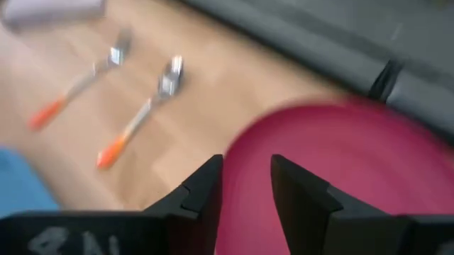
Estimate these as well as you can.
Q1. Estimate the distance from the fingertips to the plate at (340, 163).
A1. 0.192 meters.

